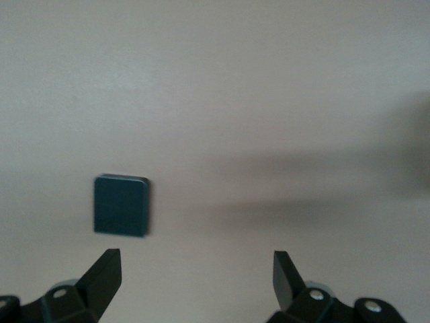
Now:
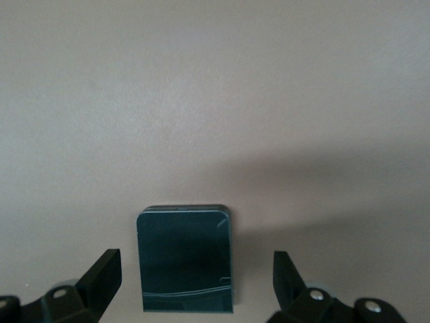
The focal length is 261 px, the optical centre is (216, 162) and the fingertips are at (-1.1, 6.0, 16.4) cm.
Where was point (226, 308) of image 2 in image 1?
[140, 235]
